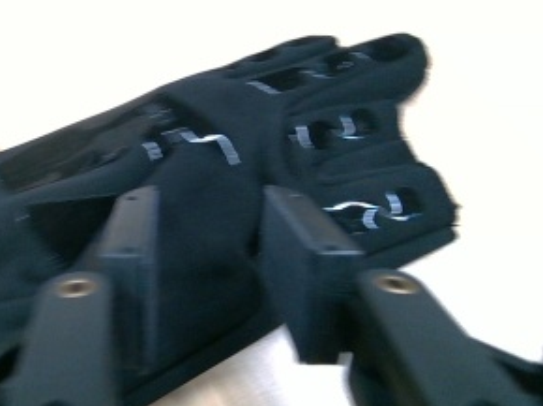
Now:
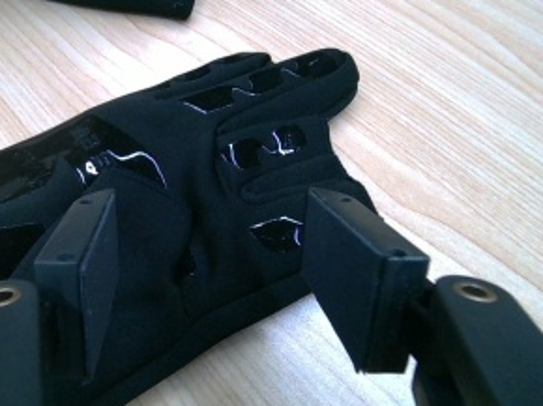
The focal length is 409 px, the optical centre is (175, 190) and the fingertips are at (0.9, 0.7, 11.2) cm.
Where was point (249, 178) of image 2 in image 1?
[321, 160]
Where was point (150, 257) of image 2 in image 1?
[222, 234]
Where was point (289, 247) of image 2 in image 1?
[362, 229]
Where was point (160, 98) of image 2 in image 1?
[231, 77]
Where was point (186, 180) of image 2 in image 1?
[258, 159]
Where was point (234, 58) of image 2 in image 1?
[302, 42]
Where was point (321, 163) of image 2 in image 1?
[392, 148]
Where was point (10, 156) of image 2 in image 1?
[83, 130]
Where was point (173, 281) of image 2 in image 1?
[246, 258]
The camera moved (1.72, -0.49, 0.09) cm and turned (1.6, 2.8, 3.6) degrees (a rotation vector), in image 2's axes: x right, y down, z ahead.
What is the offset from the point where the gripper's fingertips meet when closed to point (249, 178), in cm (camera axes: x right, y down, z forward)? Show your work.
Same point in image 1: (321, 160)
Lens distortion: small
Without the rotation = (321, 160) rotated by (-1.6, -2.8, -3.6) degrees = (297, 164)
Shift in x = 297 - 249 = 48 px
Pixels from centre = 297 - 175 = 122 px
Depth = (focal length * move right - pixels from centre * move ahead) / shift = (409 * 1.72 - 122 * 0.09) / 48 = (703.48 - 10.98) / 48 = 692.5 / 48 = 14.4 cm
Right of the camera = (x - centre x) * depth / focal length = (249 - 175) * 14.4 / 409 = 2.6 cm
Down from the camera = (y - centre y) * depth / focal length = (178 - 190) * 14.4 / 409 = -0.4 cm
Offset = (right, down, depth) - fingertips = (2.6, -0.4, 14.4) - (0.9, 0.7, 11.2) = (1.7, -1.1, 3.2) cm
Between the fingers? no
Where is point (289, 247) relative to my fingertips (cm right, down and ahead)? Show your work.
Same point in image 1: (362, 229)
Lens distortion: small
Without the rotation = (362, 229) rotated by (-1.6, -2.8, -3.6) degrees = (341, 229)
Shift in x = 341 - 289 = 52 px
Pixels from centre = 341 - 175 = 166 px
Depth = (focal length * move right - pixels from centre * move ahead) / shift = (409 * 1.72 - 166 * 0.09) / 52 = (703.48 - 14.94) / 52 = 688.54 / 52 = 13.2 cm
Right of the camera = (x - centre x) * depth / focal length = (289 - 175) * 13.2 / 409 = 3.7 cm
Down from the camera = (y - centre y) * depth / focal length = (247 - 190) * 13.2 / 409 = 1.8 cm
Offset = (right, down, depth) - fingertips = (3.7, 1.8, 13.2) - (0.9, 0.7, 11.2) = (2.8, 1.1, 2.0) cm
Between the fingers? maybe
